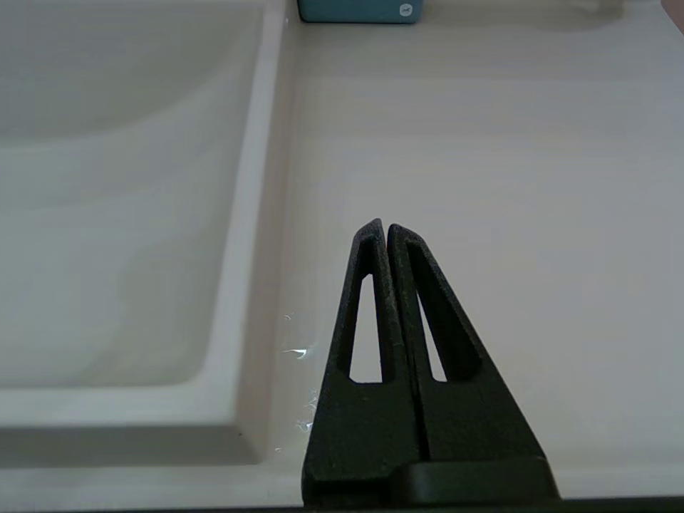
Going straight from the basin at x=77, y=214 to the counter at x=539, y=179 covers 0.366 metres.
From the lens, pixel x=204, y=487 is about 0.229 metres away.
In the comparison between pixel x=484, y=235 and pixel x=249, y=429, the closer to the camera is pixel x=249, y=429.
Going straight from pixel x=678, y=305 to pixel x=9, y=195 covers 0.518 metres.
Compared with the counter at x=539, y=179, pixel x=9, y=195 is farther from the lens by 0.068 metres.
